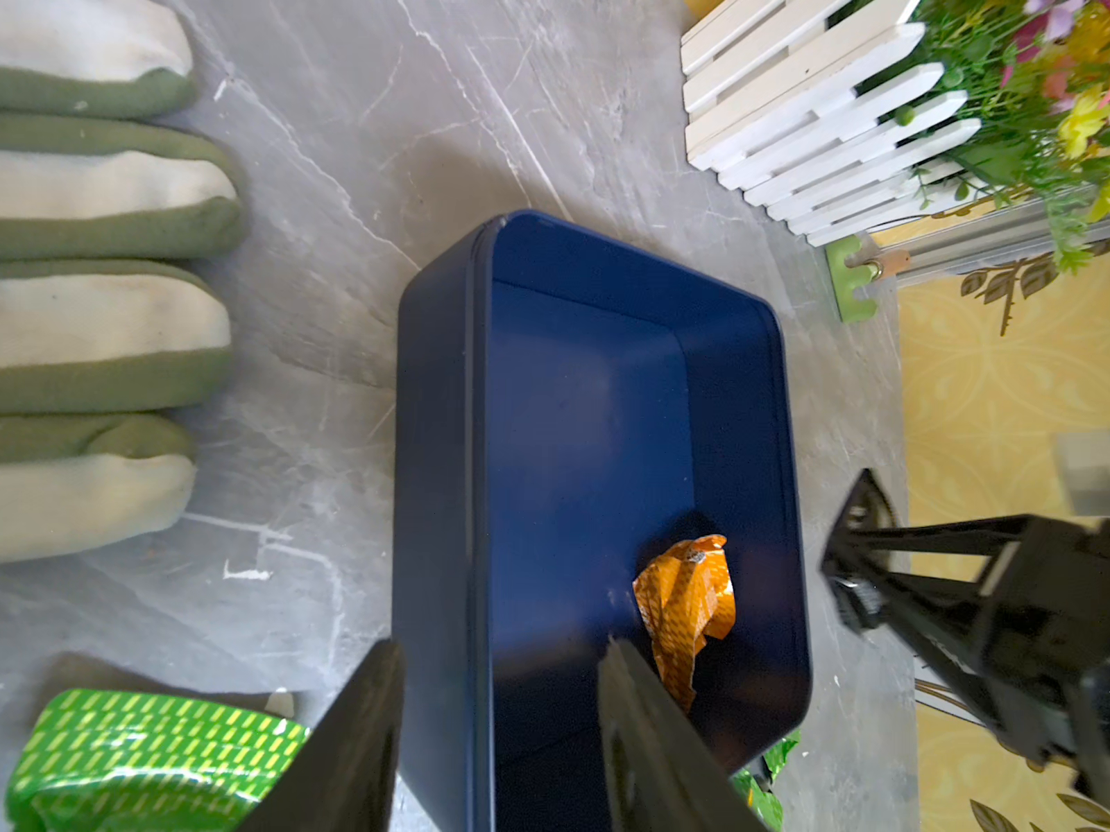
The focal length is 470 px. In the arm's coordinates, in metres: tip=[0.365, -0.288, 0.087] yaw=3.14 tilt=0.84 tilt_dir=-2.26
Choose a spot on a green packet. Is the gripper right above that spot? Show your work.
Green packet: at (132, 760)
Where the gripper would land: (357, 589)
Error right in the picture ≈ -0.059 m
Error up in the picture ≈ -0.032 m
Picture right, in the arm's axes = (cos(yaw), sin(yaw)) = (cos(3.14), sin(3.14)) = (-1.000, 0.002)
Picture up, in the arm's axes = (-sin(yaw), cos(yaw)) = (-0.002, -1.000)
Move = error right * picture right + error up * picture up = -0.059 * (-1.000, 0.002) + (-0.032) * (-0.002, -1.000) = (0.059, 0.032) m
Goal = tip + move = (0.365, -0.288) + (0.059, 0.032) = (0.424, -0.256) m
Distance to move = sqrt(0.059^2 + 0.032^2) = 0.067 m
Lined up (within 0.02 m)? 0.067 >= 0.02, so no
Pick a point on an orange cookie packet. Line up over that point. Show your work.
Orange cookie packet: at (682, 584)
Where the gripper would land: (357, 589)
Error right in the picture ≈ 0.151 m
Error up in the picture ≈ -0.013 m
Picture right, in the arm's axes = (cos(yaw), sin(yaw)) = (cos(3.14), sin(3.14)) = (-1.000, 0.002)
Picture up, in the arm's axes = (-sin(yaw), cos(yaw)) = (-0.002, -1.000)
Move = error right * picture right + error up * picture up = 0.151 * (-1.000, 0.002) + (-0.013) * (-0.002, -1.000) = (-0.151, 0.013) m
Goal = tip + move = (0.365, -0.288) + (-0.151, 0.013) = (0.214, -0.275) m
Distance to move = sqrt((-0.151)^2 + 0.013^2) = 0.152 m
Lined up to begin with (within 0.02 m)? 0.152 >= 0.02, so no
